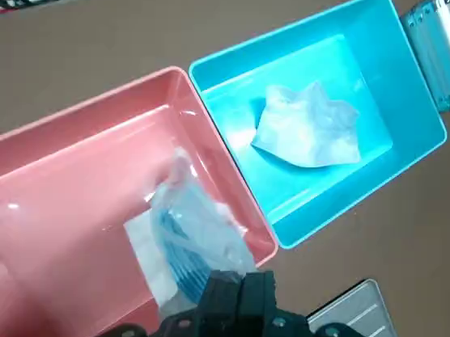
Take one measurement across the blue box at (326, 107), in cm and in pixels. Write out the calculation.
Physical span ≈ 24.9 cm
Opposite edges: (285, 27), (371, 193)
Span in pixels = √((371 − 285)² + (193 − 27)²) = 187 px
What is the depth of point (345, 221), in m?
0.527
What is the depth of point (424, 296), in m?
0.580
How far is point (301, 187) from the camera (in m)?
0.499
